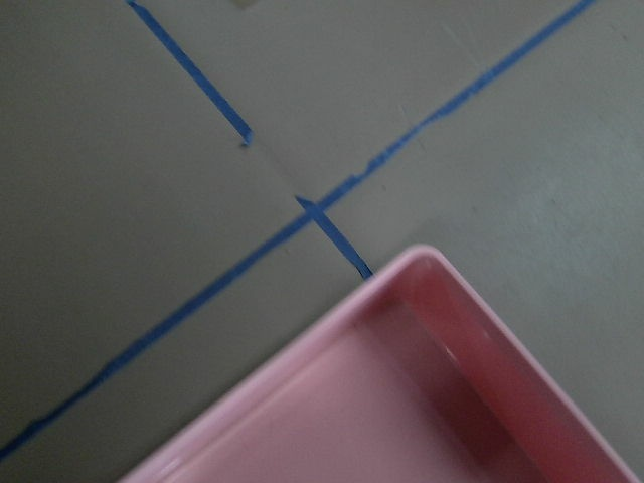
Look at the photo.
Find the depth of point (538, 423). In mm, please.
Estimated at 282mm.
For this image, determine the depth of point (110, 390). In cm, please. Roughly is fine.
34cm, roughly.
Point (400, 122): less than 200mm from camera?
no
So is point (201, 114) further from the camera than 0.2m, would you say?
yes
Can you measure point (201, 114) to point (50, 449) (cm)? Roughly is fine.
That's roughly 29cm.
